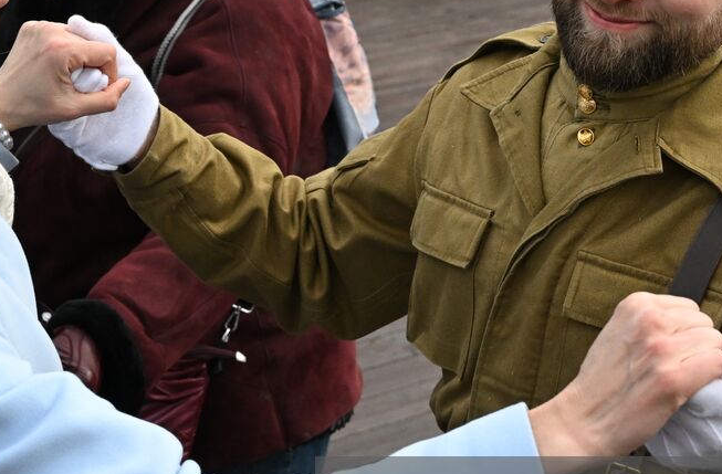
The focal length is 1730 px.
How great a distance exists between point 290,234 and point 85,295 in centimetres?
60

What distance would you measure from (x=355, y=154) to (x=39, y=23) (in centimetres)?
42

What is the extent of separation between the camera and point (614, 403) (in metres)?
1.40

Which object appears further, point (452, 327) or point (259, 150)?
point (259, 150)

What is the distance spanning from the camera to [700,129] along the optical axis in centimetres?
181

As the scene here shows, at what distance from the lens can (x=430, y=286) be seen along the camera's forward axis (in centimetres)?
201

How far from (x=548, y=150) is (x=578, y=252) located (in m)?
0.14

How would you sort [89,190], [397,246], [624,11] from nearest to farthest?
1. [624,11]
2. [397,246]
3. [89,190]

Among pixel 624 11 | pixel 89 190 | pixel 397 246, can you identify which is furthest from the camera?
pixel 89 190

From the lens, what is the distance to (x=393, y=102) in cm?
610

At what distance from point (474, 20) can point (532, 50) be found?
5.05 meters

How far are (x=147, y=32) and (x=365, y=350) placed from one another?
209 centimetres

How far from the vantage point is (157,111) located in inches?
81.5

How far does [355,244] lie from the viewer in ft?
6.95

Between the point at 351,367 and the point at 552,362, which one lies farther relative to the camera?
the point at 351,367

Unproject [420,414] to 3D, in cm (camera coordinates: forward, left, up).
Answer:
(424, -14, -43)

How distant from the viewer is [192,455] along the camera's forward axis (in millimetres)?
2689

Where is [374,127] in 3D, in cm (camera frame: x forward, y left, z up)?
(293, -2, 18)

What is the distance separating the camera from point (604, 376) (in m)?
1.41

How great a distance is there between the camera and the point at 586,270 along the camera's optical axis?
182 cm

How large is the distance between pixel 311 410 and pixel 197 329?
1.03 feet

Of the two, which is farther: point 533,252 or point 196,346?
point 196,346

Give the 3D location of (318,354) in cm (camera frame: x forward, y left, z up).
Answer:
(274, 7, -18)
